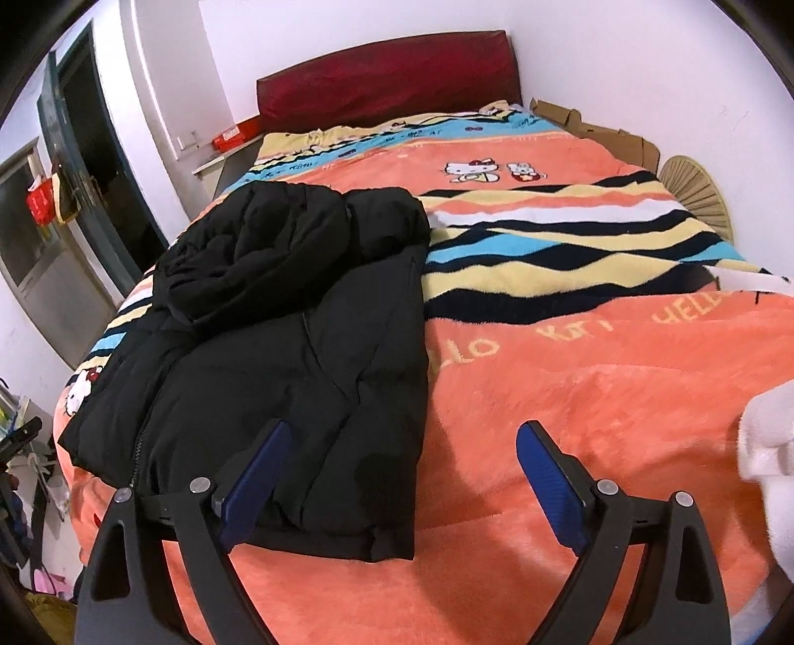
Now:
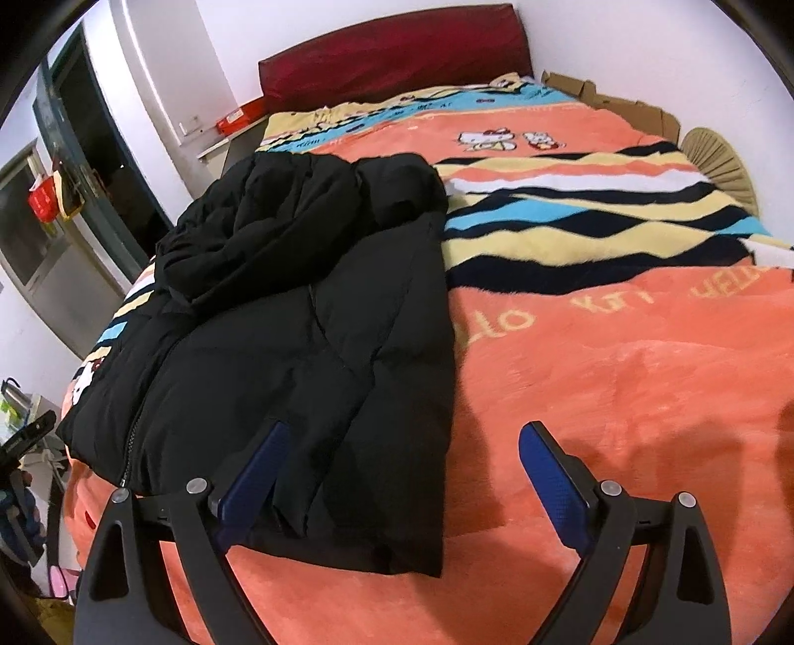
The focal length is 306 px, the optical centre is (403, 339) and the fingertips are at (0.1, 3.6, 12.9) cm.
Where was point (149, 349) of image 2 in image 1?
[153, 363]
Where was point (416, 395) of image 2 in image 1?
[393, 411]
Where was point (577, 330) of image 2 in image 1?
[539, 356]
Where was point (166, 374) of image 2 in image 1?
[172, 388]
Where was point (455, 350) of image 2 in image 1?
[429, 374]
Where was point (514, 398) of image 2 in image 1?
[478, 415]
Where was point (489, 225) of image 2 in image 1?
[465, 260]
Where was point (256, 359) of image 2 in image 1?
[258, 377]
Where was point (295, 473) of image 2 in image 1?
[293, 474]
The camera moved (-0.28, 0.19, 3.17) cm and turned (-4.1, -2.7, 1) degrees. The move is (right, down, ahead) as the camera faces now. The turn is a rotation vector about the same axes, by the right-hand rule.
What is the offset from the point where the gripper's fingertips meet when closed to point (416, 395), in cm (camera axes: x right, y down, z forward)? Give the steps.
Same point in image 1: (393, 411)
Lens distortion: small
Corrected for the turn = (393, 411) rotated by (4.1, 2.7, -1) degrees = (409, 388)
Parallax in x = 409 - 416 = -7 px, too small to triangulate
Estimated depth ≈ 14.3 cm
Right of the camera = (x - centre x) × depth / focal length = (416 - 403) × 14.3 / 306 = 0.6 cm
Down from the camera = (y - centre y) × depth / focal length = (395 - 339) × 14.3 / 306 = 2.6 cm
Offset = (right, down, depth) - fingertips = (0.6, 2.6, 14.3) - (0.1, 3.6, 12.9) = (0.5, -1.0, 1.4) cm
Is that point where the fingertips would close? no
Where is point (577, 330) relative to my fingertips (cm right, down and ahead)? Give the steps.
Same point in image 1: (539, 356)
Lens distortion: too large to triangulate
Estimated depth ≈ 17.8 cm
Right of the camera ≈ 11.5 cm
Down from the camera ≈ -0.6 cm
Offset = (right, down, depth) - fingertips = (11.5, -0.6, 17.8) - (0.1, 3.6, 12.9) = (11.4, -4.2, 4.9) cm
Is that point where the fingertips would close? no
